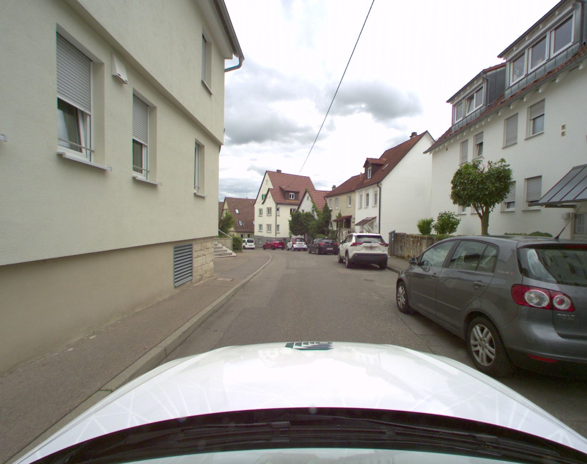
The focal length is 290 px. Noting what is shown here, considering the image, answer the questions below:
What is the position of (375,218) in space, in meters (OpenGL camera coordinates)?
(6.99, 1.10, -24.08)

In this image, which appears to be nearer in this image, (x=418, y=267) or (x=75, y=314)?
(x=75, y=314)

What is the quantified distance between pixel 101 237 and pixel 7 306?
140 centimetres

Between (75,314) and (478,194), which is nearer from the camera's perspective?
(75,314)

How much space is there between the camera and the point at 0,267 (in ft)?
9.39

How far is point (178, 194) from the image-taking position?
6.77 meters

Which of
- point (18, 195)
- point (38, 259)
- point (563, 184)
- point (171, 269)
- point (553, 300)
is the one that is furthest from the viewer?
point (563, 184)

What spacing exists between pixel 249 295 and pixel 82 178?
4.44m

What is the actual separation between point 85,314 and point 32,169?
189 centimetres

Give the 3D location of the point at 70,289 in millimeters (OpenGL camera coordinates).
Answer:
(-2773, -708, -3695)

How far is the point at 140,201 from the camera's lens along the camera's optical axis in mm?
5210

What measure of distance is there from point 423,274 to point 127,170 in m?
5.16

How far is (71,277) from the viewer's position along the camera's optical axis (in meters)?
3.72

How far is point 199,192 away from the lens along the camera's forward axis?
8.48 m

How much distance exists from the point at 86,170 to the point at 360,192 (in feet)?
85.2

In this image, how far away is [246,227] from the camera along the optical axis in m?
58.5

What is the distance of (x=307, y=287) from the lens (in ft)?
26.9

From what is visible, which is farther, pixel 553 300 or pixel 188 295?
pixel 188 295

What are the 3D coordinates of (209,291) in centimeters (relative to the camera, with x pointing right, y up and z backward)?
(-202, -142, -699)

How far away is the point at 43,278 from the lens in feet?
10.9

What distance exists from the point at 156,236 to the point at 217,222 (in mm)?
3838

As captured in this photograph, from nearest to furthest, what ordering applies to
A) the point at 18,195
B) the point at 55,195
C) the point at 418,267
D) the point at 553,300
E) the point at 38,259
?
the point at 553,300 → the point at 18,195 → the point at 38,259 → the point at 55,195 → the point at 418,267

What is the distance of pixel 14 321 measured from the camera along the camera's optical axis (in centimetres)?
300
